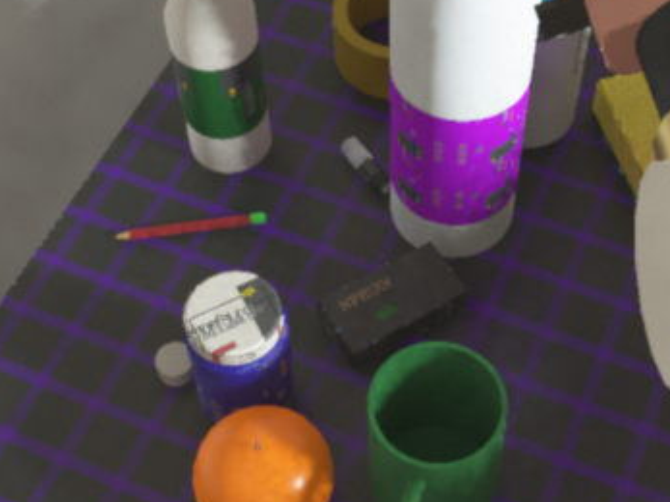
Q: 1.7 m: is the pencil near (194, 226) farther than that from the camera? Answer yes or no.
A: no
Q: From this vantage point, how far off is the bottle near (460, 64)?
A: Its depth is about 0.744 m.
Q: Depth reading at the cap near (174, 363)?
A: 0.864 m or so.
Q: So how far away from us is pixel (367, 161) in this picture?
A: Maybe 0.947 m.
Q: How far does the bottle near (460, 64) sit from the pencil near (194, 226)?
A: Approximately 0.269 m.
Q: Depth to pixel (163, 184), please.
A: I'd estimate 0.961 m.
